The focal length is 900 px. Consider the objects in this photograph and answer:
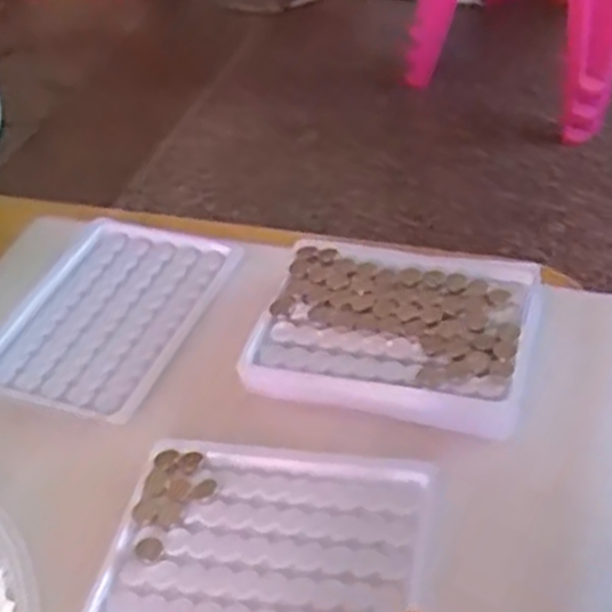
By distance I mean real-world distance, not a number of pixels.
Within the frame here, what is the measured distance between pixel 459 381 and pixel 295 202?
1318 mm

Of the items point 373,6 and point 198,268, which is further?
point 373,6

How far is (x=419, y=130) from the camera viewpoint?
5.907ft

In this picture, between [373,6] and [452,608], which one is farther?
[373,6]

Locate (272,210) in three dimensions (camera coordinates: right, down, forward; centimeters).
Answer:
(-6.0, -17.6, 168.3)

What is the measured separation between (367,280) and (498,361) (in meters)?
0.084

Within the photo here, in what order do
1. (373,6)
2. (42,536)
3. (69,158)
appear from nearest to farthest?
1. (42,536)
2. (69,158)
3. (373,6)

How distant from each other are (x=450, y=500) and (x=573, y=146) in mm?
1558

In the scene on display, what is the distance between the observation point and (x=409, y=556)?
0.359m

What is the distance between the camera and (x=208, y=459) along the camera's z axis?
404 mm

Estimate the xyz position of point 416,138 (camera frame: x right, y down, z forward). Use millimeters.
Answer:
(221, -334, 1790)

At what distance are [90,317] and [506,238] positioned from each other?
1.202 m

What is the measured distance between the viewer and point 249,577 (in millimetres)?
363

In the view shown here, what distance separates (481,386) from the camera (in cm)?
39.3

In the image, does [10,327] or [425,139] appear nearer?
[10,327]

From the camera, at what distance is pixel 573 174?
1.740 metres

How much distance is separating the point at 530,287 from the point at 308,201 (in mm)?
1267

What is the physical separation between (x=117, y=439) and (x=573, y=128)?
1.575 m

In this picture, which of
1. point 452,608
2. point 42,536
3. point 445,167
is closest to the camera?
point 452,608

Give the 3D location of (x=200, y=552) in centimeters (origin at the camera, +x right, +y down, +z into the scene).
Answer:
(-4.3, 10.2, 37.4)

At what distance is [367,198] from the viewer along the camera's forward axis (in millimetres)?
1681

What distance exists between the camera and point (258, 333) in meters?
0.432

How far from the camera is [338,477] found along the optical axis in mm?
390
